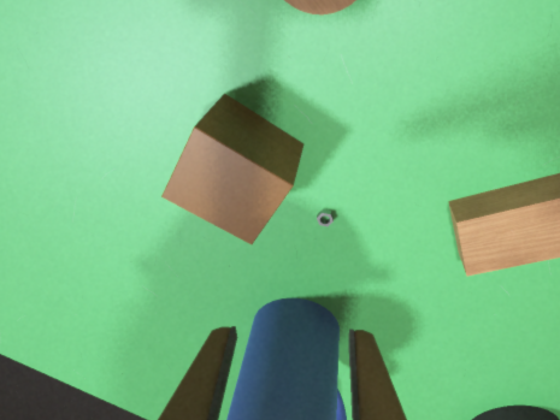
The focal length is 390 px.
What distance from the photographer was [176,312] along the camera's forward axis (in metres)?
0.327

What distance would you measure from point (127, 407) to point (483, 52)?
0.453m

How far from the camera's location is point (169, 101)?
0.760 ft

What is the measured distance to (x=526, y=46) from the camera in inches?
7.33

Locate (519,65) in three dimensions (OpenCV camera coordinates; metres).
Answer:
(0.120, -0.072, 0.191)

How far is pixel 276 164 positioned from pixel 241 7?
0.077 meters

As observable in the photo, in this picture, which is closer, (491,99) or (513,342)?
(491,99)

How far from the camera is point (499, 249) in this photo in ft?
0.723

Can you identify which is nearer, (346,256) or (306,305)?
(346,256)

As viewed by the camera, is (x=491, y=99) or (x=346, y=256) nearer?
(x=491, y=99)

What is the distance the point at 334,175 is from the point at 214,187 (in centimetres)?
7.8

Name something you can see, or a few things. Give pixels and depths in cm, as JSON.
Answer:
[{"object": "block", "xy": [235, 170], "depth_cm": 18.9}, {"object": "nut", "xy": [325, 222], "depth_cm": 25.5}, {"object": "mug", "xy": [287, 402], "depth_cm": 22.7}]

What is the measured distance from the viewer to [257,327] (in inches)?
11.46

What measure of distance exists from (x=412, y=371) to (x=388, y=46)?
266 mm

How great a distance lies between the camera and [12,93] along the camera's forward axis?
0.245m

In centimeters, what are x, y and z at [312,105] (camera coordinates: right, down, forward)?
(1.8, -5.7, 21.9)

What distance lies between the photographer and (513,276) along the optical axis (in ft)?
0.846

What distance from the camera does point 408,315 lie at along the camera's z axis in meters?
0.292
